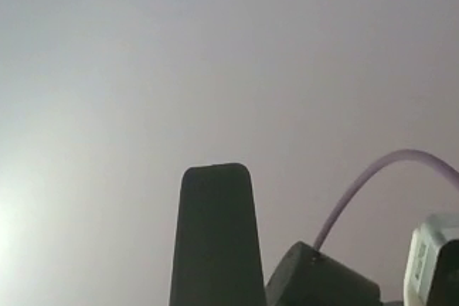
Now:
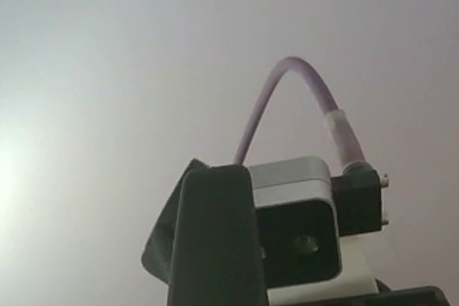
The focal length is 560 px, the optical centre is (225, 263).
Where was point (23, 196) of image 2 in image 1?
[23, 253]
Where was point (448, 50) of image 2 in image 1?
[414, 109]
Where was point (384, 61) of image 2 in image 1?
[357, 120]
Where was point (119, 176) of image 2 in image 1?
[115, 232]
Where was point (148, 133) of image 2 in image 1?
[141, 191]
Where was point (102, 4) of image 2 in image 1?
[97, 76]
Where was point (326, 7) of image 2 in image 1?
[302, 74]
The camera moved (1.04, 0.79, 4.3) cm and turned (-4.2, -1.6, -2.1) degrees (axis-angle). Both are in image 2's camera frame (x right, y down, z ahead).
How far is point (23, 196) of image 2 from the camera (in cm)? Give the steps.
Same point in image 1: (23, 253)
Lens distortion: small
Without the rotation = (23, 253) rotated by (4.2, 1.6, 2.1) degrees = (41, 205)
Parallax in x = 41 - 23 = 18 px
Pixels from centre = 41 - 225 = -184 px
Depth = (focal length × move right - pixels from centre × move ahead) / parallax = (560 × 1.04 - (-184) × 4.3) / 18 = (582.4 - (-791.2)) / 18 = 1373.6 / 18 = 76.3 cm
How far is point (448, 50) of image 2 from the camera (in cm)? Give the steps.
Same point in image 1: (414, 109)
Lens distortion: small
Without the rotation = (414, 109) rotated by (4.2, 1.6, 2.1) degrees = (443, 70)
Parallax in y = 70 - 50 = 20 px
Pixels from centre = 70 - 263 = -193 px
Depth = (focal length × move down - pixels from centre × move ahead) / parallax = (560 × 0.79 - (-193) × 4.3) / 20 = (442.4 - (-829.9)) / 20 = 1272.3 / 20 = 63.6 cm
